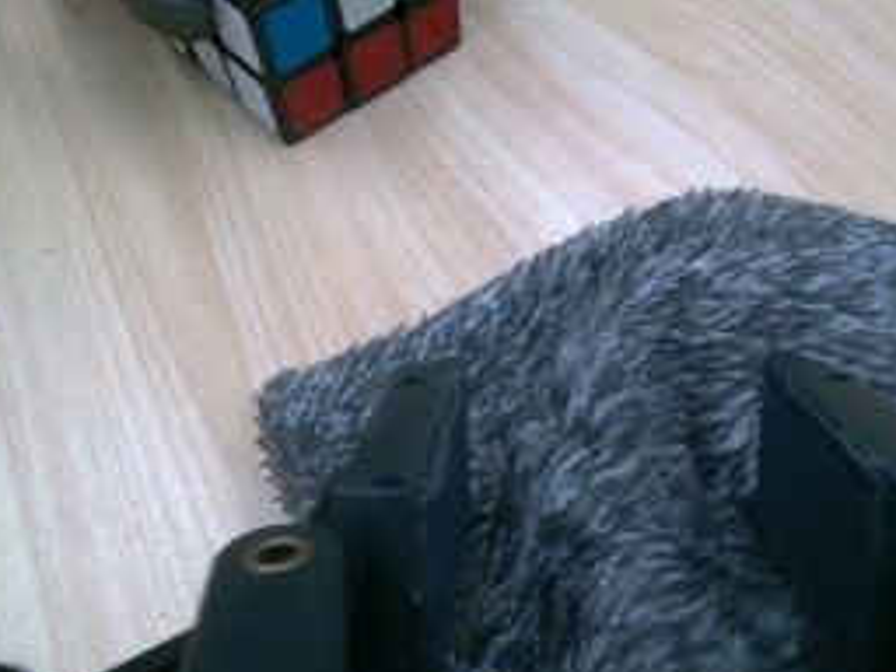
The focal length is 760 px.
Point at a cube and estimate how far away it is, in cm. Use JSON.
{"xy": [334, 8], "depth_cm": 16.4}
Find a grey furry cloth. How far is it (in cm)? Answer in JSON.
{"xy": [638, 666], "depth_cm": 10.4}
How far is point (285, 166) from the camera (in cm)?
17.8
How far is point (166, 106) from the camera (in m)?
0.18
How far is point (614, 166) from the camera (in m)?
0.18
